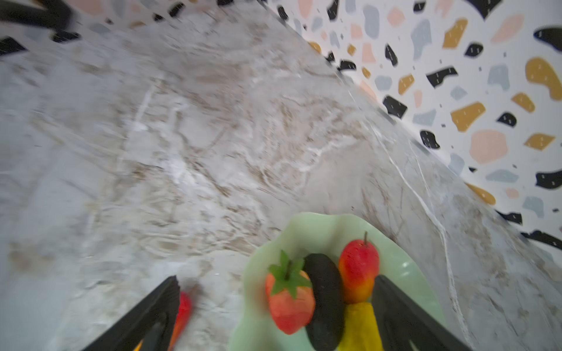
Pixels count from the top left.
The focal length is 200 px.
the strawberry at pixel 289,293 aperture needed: 4.5 centimeters
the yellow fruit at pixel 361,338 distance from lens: 19.2 centimeters
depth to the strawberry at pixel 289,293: 18.7 centimeters
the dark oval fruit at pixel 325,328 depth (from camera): 20.3 centimeters
